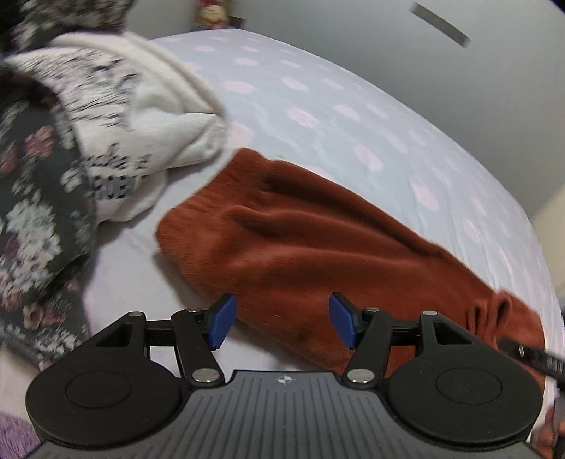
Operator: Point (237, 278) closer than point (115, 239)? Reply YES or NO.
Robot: YES
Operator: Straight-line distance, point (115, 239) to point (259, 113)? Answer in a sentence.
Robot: The 3D distance between point (115, 239) and point (259, 113) comes to 32.3 centimeters.
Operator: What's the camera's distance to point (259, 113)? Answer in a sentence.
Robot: Point (259, 113) has a depth from the camera of 42.4 centimeters.
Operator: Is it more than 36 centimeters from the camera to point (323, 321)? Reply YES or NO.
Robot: NO
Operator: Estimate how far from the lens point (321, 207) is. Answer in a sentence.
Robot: The z-distance from the camera to point (321, 207) is 27.6 centimeters.
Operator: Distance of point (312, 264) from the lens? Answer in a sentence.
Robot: From the lens, point (312, 264) is about 21.1 centimeters away.
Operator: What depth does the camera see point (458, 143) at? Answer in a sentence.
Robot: Looking through the camera, point (458, 143) is about 145.5 centimeters away.
